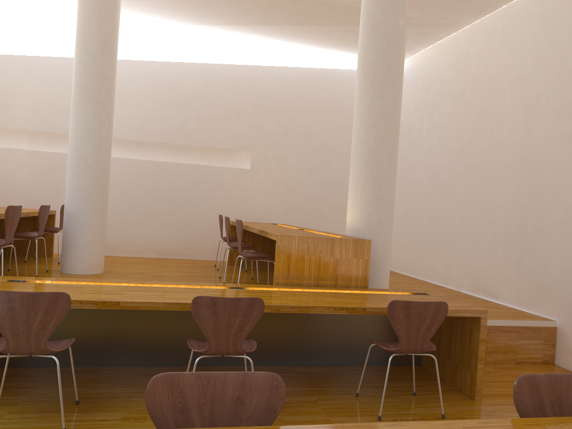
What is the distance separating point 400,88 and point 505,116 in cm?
145

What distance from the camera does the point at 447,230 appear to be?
611 centimetres

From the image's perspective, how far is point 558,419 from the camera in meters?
1.46

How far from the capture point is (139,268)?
5855 millimetres

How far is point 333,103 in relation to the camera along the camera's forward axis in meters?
7.63

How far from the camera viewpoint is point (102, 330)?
11.2ft

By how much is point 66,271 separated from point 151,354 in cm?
209

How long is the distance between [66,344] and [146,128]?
4887mm

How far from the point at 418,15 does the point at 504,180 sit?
2210 mm

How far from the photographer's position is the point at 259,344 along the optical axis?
3.67 metres

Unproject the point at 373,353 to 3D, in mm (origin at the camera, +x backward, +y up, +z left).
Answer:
(-3878, -1091, -684)

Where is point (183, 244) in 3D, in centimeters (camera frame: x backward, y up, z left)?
(-718, -43, 148)

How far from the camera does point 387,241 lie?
444 cm

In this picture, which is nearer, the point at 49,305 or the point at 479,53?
the point at 49,305

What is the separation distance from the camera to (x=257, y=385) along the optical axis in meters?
1.42

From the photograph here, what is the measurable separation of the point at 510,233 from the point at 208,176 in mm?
4140

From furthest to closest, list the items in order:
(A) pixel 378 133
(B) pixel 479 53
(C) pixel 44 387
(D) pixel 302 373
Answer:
(B) pixel 479 53 > (A) pixel 378 133 > (D) pixel 302 373 > (C) pixel 44 387

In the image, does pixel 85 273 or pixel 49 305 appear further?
pixel 85 273

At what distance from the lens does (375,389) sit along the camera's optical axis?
11.0ft

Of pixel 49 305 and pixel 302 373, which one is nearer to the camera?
pixel 49 305

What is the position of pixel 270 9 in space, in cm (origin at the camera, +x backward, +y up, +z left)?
(-598, 248, 19)

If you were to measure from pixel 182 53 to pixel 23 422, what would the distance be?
19.1 feet

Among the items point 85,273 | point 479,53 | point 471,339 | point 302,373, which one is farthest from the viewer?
point 479,53
